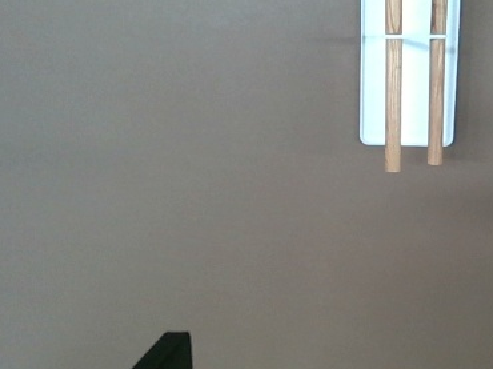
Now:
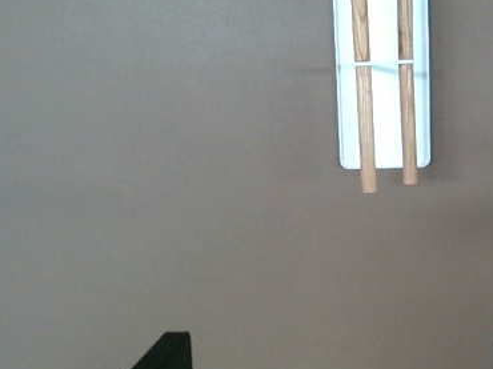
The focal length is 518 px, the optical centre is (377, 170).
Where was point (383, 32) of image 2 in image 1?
[412, 3]
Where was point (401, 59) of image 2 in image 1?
[434, 33]
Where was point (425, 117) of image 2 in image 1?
[451, 95]
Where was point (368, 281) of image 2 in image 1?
[381, 260]
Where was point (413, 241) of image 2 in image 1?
[430, 222]
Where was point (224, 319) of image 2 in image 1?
[233, 290]
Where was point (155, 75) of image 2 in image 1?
[171, 37]
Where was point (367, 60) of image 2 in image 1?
[398, 33]
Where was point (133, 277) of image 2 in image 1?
[142, 244]
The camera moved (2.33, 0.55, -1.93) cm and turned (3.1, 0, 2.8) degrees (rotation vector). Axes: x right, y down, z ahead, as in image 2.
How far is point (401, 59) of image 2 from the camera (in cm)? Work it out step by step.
In image 1: (434, 33)
Lens distortion: small
Corrected for the turn = (434, 33) rotated by (-3.1, 0, -2.8) degrees = (427, 60)
Shift in x = 427 − 401 = 26 px
Pixels from centre = 427 − 377 = 50 px
Depth = (focal length × move right − pixels from centre × move ahead) ÷ shift = (518 × 2.33 − 50 × (-1.93)) ÷ 26 = (1206.94 − (-96.5)) ÷ 26 = 1303.44 ÷ 26 = 50.1 cm
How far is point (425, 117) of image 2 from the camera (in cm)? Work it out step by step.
In image 1: (451, 95)
Lens distortion: small
Corrected for the turn = (451, 95) rotated by (-3.1, 0, -2.8) degrees = (447, 120)
Shift in x = 447 − 425 = 22 px
Pixels from centre = 447 − 377 = 70 px
Depth = (focal length × move right − pixels from centre × move ahead) ÷ shift = (518 × 2.33 − 70 × (-1.93)) ÷ 22 = (1206.94 − (-135.1)) ÷ 22 = 1342.04 ÷ 22 = 61.0 cm
